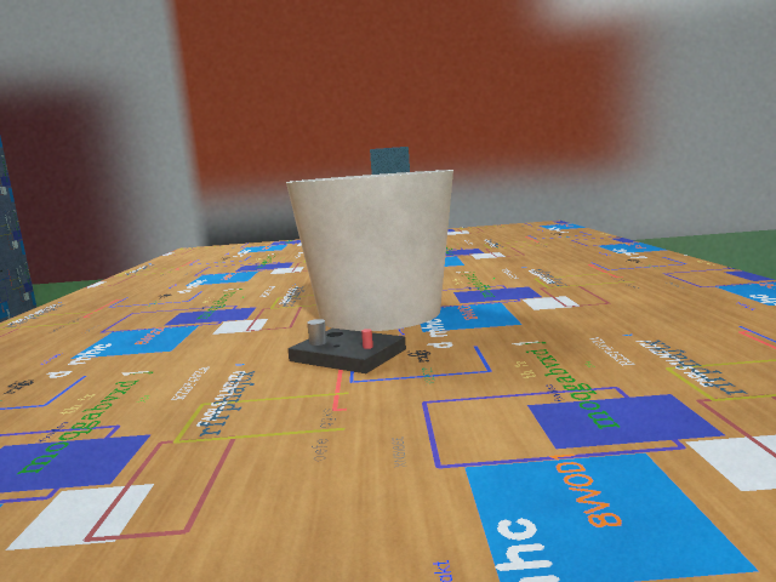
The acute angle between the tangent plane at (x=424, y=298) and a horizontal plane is 82°.
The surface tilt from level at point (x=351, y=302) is 82°.
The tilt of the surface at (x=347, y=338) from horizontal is 2°.
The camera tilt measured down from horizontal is 12°.
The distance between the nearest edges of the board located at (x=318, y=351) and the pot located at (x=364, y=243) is 2.3cm.
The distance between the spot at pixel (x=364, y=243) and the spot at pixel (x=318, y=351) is 9.1cm.
